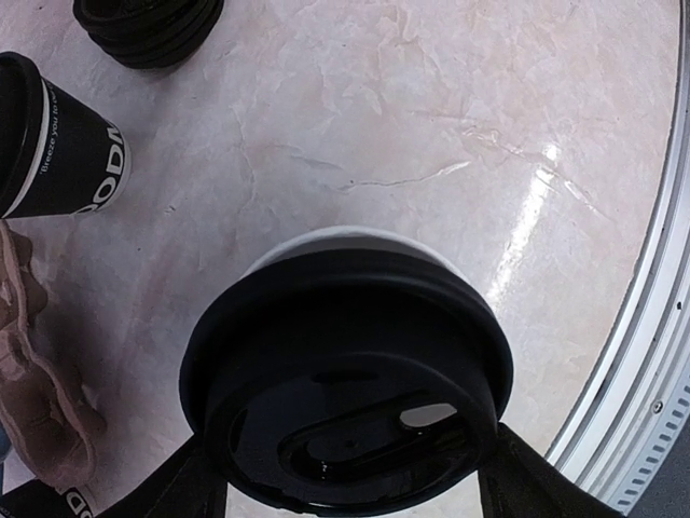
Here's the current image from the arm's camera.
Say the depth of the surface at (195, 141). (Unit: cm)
The camera sees the surface at (195, 141) at a depth of 22.2 centimetres.
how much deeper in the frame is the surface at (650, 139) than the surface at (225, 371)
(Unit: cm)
Seen from the camera, the surface at (650, 139) lies further off than the surface at (225, 371) by about 13.0 centimetres.
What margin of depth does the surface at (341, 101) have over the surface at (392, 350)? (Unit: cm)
The depth gap between the surface at (392, 350) and the farther surface at (341, 101) is 14.8 centimetres.
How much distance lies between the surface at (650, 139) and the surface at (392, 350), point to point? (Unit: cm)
Measured point to point, the surface at (650, 139) and the surface at (392, 350) are 27.5 centimetres apart.
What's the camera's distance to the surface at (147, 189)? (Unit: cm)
The depth at the surface at (147, 189) is 22.5 centimetres.
